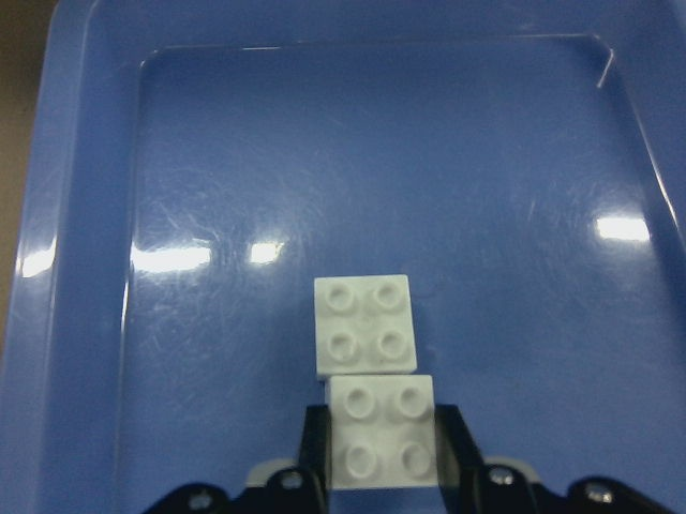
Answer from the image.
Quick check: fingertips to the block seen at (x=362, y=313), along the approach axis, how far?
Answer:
0.6 cm ahead.
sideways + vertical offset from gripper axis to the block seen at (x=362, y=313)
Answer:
Move 0.6 cm left and 3.9 cm up.
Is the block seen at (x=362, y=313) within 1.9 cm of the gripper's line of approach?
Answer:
no
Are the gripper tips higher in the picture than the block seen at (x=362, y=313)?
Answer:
No.
